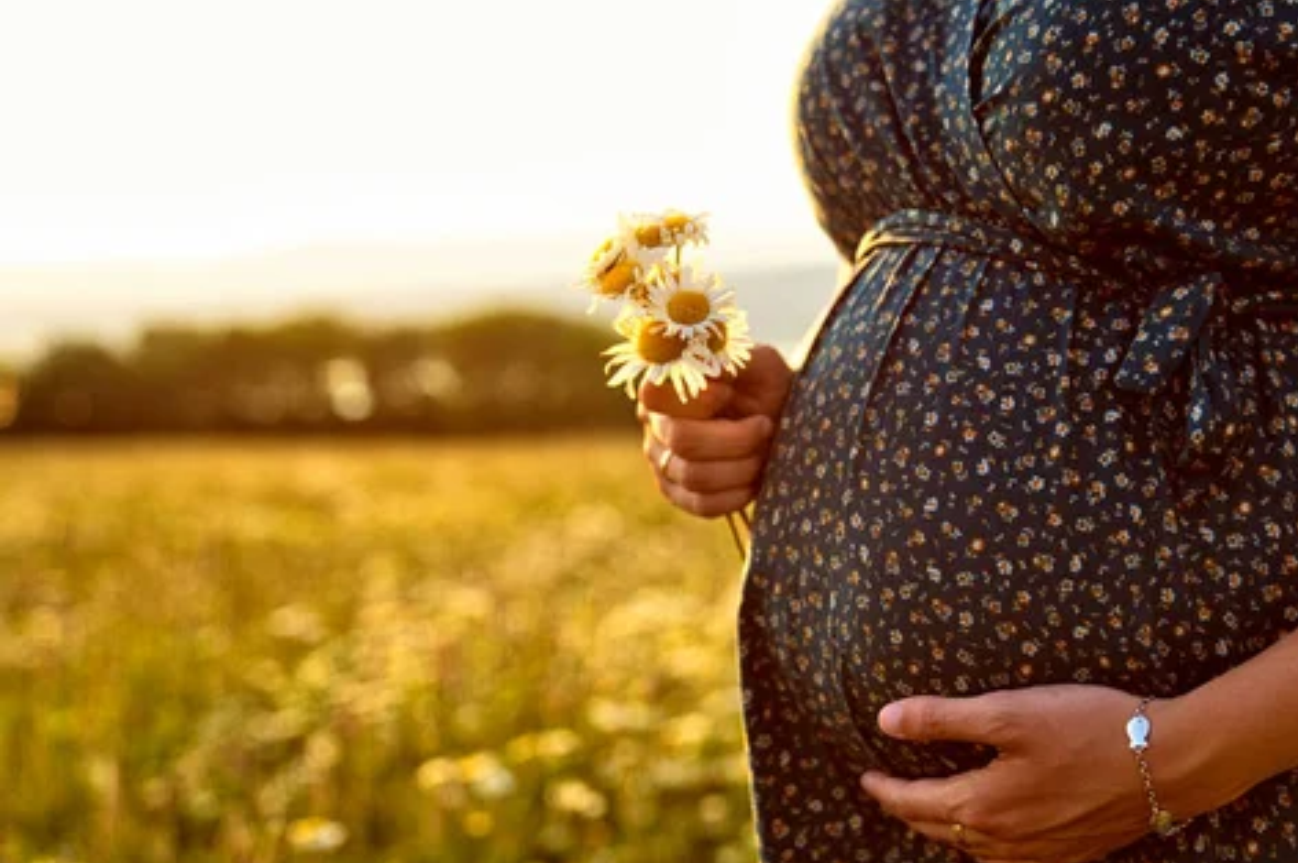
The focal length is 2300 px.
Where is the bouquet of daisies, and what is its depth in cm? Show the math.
Pixel: (669, 314)
Endpoints: (631, 215), (743, 553)
Apparent size = sqrt((743 - 631)^2 + (553 - 215)^2) = 356 px
Real size ≈ 18.4 cm
Distance = focal length * real size / apparent size = 2300 * 18.4 / 356 = 118.9 cm
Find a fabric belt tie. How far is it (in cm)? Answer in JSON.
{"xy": [1186, 320], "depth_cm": 107.8}
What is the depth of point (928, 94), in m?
1.173
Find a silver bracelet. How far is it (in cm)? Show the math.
Pixel: (1139, 751)
Endpoints: (1137, 704), (1164, 834)
Apparent size = sqrt((1164 - 1137)^2 + (834 - 704)^2) = 133 px
Real size ≈ 6.1 cm
Distance = focal length * real size / apparent size = 2300 * 6.1 / 133 = 105.5 cm
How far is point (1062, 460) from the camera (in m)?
1.092
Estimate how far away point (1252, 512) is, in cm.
106.6
